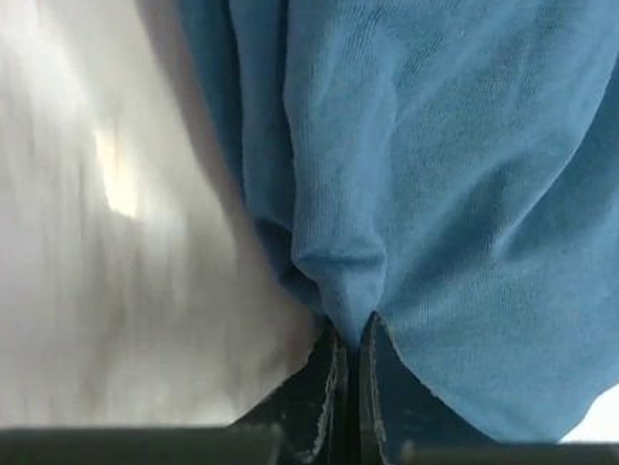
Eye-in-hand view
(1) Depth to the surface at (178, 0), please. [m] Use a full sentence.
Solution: The depth of the surface at (178, 0) is 0.109 m.
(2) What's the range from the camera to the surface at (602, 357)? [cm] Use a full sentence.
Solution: Looking through the camera, the surface at (602, 357) is about 22.0 cm away.
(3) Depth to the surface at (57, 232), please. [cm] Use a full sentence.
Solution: The camera sees the surface at (57, 232) at a depth of 10.8 cm.
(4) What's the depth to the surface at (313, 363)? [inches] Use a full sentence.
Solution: The surface at (313, 363) sits 4.2 in from the camera.
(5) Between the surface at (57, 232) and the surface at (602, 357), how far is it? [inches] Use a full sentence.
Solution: The surface at (602, 357) and the surface at (57, 232) are 8.2 in apart.
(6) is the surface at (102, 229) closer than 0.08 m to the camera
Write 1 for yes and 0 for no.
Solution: 0
